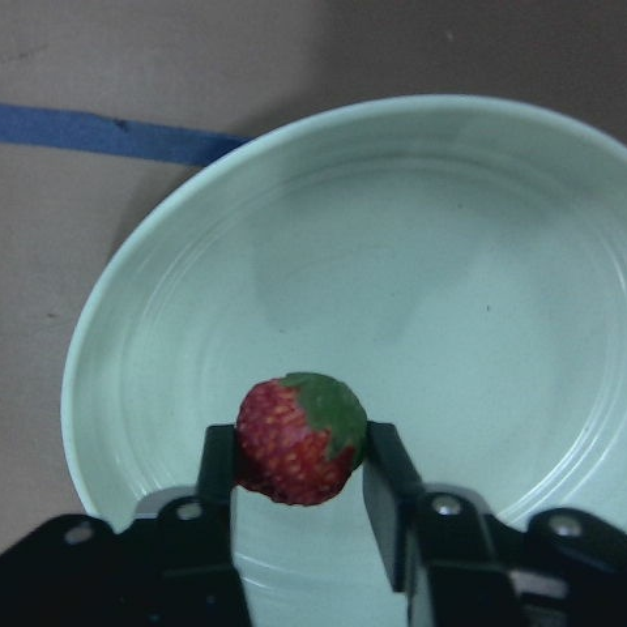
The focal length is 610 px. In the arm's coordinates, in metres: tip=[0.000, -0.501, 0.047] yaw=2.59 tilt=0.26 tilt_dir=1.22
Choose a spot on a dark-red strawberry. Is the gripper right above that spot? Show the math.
Dark-red strawberry: pixel (302, 423)
Where the gripper would land: (302, 459)
Gap right in the picture: about -0.002 m
Gap up in the picture: about 0.020 m
Picture right, in the arm's axes = (cos(yaw), sin(yaw)) = (cos(2.59), sin(2.59)) = (-0.852, 0.524)
Picture up, in the arm's axes = (-sin(yaw), cos(yaw)) = (-0.524, -0.852)
Move = gap right * picture right + gap up * picture up = -0.002 * (-0.852, 0.524) + 0.020 * (-0.524, -0.852) = (-0.009, -0.018) m
Target = tip + move = (0.000, -0.501) + (-0.009, -0.018) = (-0.009, -0.519) m
Length of the move = sqrt((-0.009)^2 + (-0.018)^2) = 0.02012 m
Lined up (within 0.02 m)? 0.02012 >= 0.02, so no
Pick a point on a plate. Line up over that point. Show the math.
Plate: pixel (452, 255)
Where the gripper would land: (302, 459)
Gap right in the picture: about 0.048 m
Gap up in the picture: about 0.039 m
Picture right, in the arm's axes = (cos(yaw), sin(yaw)) = (cos(2.59), sin(2.59)) = (-0.852, 0.524)
Picture up, in the arm's axes = (-sin(yaw), cos(yaw)) = (-0.524, -0.852)
Move = gap right * picture right + gap up * picture up = 0.048 * (-0.852, 0.524) + 0.039 * (-0.524, -0.852) = (-0.061, -0.008) m
Target = tip + move = (0.000, -0.501) + (-0.061, -0.008) = (-0.061, -0.509) m
Length of the move = sqrt((-0.061)^2 + (-0.008)^2) = 0.062 m
Lined up to begin with (within 0.02 m)? 0.062 >= 0.02, so no
